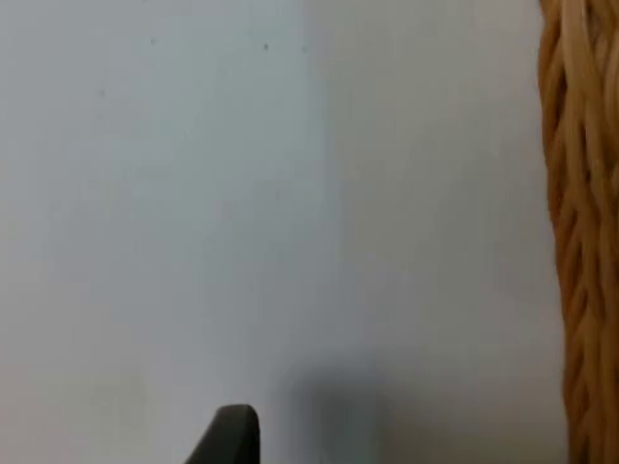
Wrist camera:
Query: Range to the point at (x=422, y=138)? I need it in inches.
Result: 6.4 in
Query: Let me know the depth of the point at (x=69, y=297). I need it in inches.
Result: 5.3 in
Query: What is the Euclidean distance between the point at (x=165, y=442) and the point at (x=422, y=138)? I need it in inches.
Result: 3.1 in
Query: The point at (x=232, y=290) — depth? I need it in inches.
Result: 5.8 in
